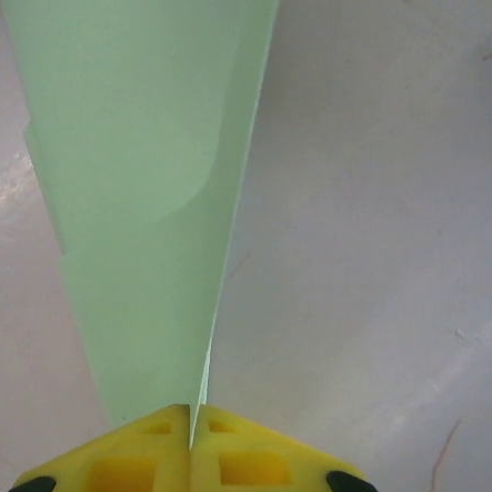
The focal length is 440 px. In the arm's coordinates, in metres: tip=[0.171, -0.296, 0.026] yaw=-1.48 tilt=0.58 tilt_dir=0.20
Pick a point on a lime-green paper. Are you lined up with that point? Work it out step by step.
Lime-green paper: at (142, 88)
Where the gripper would land: (194, 416)
Error right in the image: about -0.012 m
Error up in the image: about 0.084 m
Image right, in the arm's axes = (cos(yaw), sin(yaw)) = (cos(-1.48), sin(-1.48)) = (0.091, -0.996)
Image up, in the arm's axes = (-sin(yaw), cos(yaw)) = (0.996, 0.091)
Move = error right * image right + error up * image up = -0.012 * (0.091, -0.996) + 0.084 * (0.996, 0.091) = (0.083, 0.020) m
Goal = tip + move = (0.171, -0.296) + (0.083, 0.020) = (0.254, -0.276) m
Length of the move = sqrt(0.083^2 + 0.020^2) = 0.085 m
Lined up (within 0.02 m)? 0.085 >= 0.02, so no
